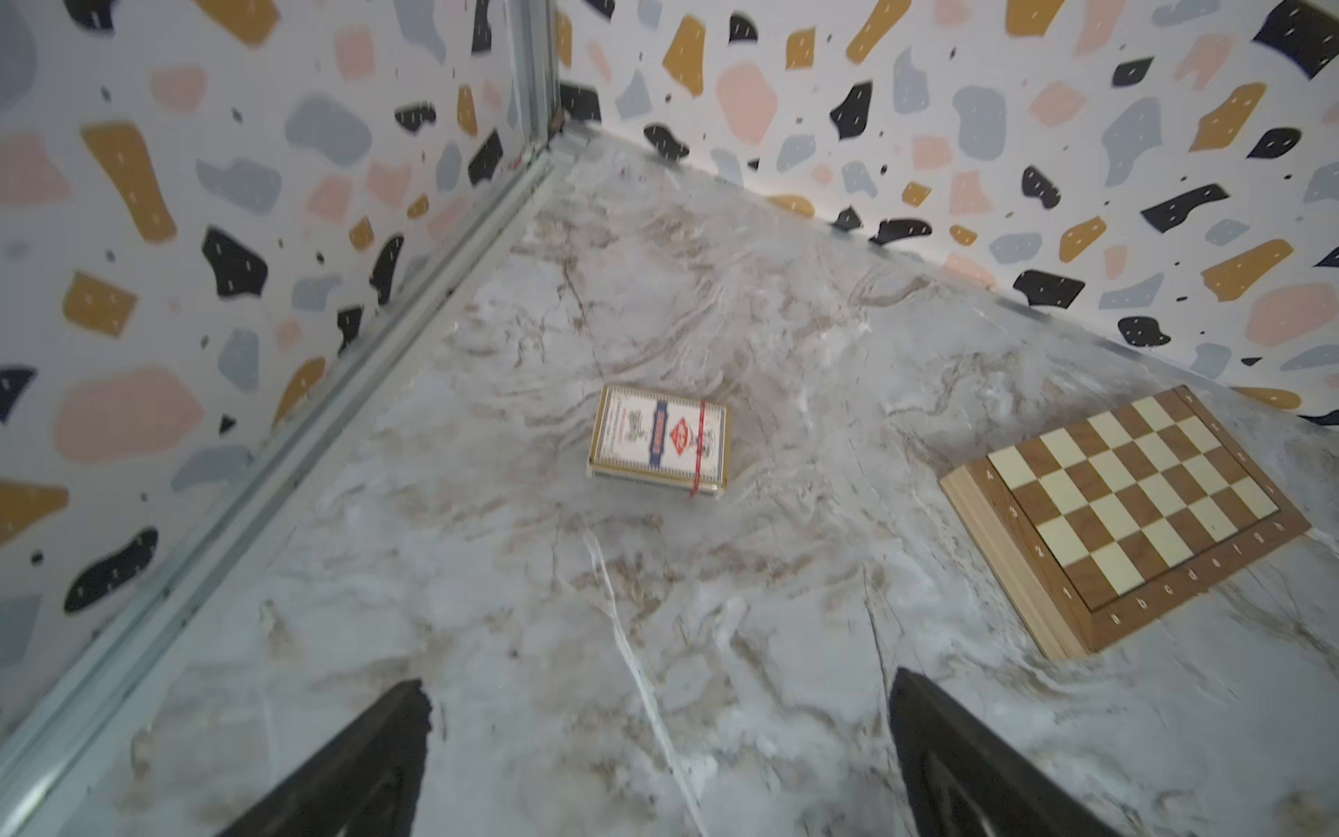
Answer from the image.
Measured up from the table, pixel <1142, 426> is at 2.9 centimeters.
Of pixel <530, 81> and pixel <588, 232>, pixel <588, 232> is lower.
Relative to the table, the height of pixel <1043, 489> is 3.0 centimeters.
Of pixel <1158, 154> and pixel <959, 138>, pixel <1158, 154> is higher.
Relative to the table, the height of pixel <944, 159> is 7.9 centimeters.
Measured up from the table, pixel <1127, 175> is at 10.9 centimeters.
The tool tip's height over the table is 17.9 centimeters.
